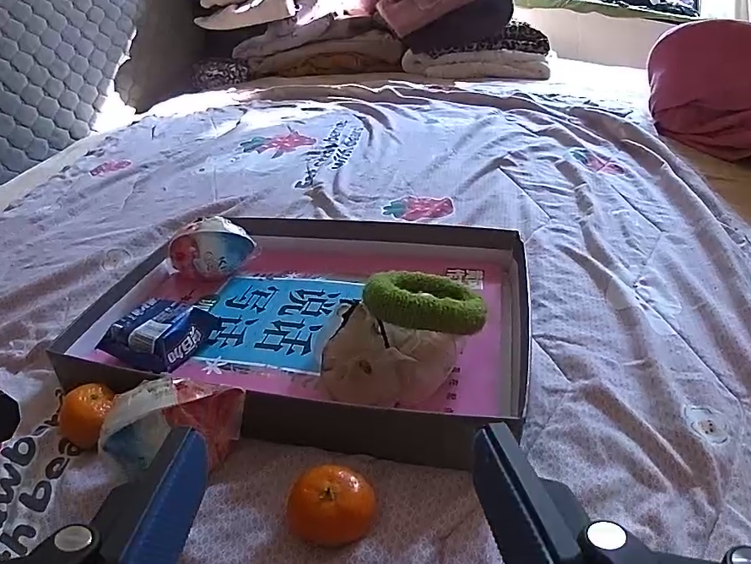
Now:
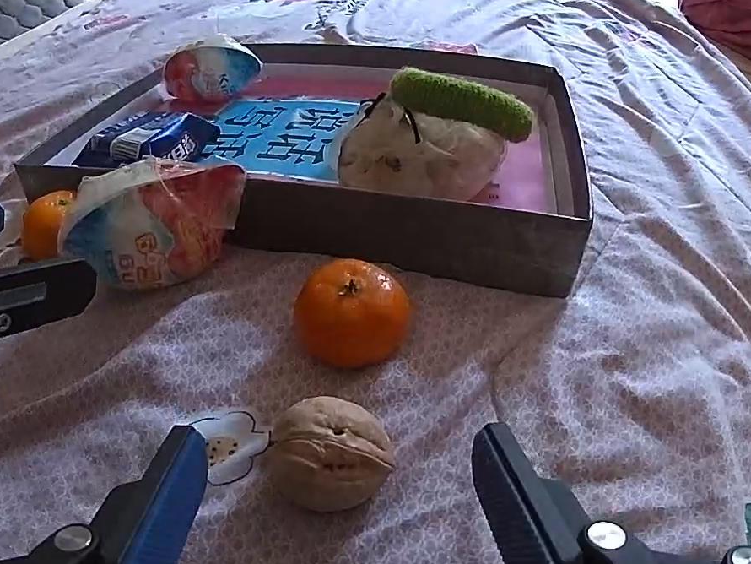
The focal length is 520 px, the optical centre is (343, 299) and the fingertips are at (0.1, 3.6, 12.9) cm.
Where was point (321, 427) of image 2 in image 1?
out of view
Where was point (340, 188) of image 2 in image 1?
[323, 399]
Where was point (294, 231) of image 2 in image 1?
[288, 430]
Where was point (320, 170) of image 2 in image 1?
[307, 361]
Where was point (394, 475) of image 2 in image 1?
out of view
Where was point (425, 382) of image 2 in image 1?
[389, 555]
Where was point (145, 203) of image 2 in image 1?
[168, 420]
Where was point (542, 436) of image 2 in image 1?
out of view
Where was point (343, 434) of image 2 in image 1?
out of view
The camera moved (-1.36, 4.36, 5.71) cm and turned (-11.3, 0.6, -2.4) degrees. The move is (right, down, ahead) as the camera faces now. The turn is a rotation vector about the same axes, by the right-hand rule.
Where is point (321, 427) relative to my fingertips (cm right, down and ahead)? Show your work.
Same point in image 1: out of view, so can't triangulate
Depth ≈ 13.6 cm
Right of the camera = (x - centre x) * depth / focal length = (321 - 343) * 13.6 / 520 = -0.6 cm
Down from the camera = (y - centre y) * depth / focal length = (427 - 299) * 13.6 / 520 = 3.3 cm
Offset = (right, down, depth) - fingertips = (-0.6, 3.3, 13.6) - (0.1, 3.6, 12.9) = (-0.7, -0.3, 0.7) cm
Is that point where the fingertips would close? maybe
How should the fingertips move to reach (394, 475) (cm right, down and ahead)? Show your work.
Same point in image 1: out of view, so can't triangulate
Depth ≈ 14.9 cm
Right of the camera ≈ 1.5 cm
Down from the camera ≈ 5.3 cm
Offset = (right, down, depth) - fingertips = (1.5, 5.3, 14.9) - (0.1, 3.6, 12.9) = (1.4, 1.7, 2.0) cm
Is that point where the fingertips would close? no
